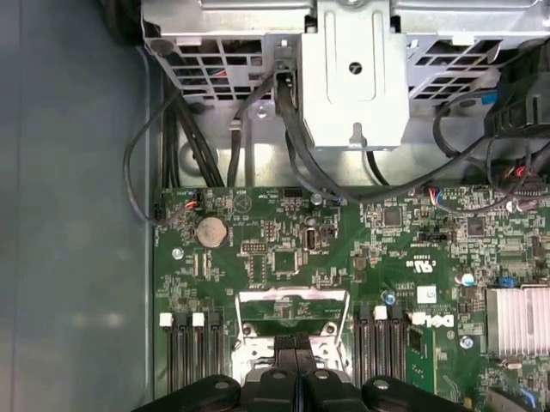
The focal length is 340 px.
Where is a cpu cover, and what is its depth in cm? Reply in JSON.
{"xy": [292, 294], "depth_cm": 22.9}
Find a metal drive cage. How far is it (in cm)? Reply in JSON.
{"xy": [352, 69], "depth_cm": 15.5}
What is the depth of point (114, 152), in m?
0.179
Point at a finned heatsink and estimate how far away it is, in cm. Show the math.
Pixel: (516, 320)
Opposite edges: (518, 289), (519, 355)
Apparent size = √((519 − 518)² + (355 − 289)²) = 66 px
Actual size ≈ 4.3 cm
Depth = focal length × actual size / apparent size = 340 × 4.3 / 66 = 22.2 cm
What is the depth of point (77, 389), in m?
0.142
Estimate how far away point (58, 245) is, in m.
0.129
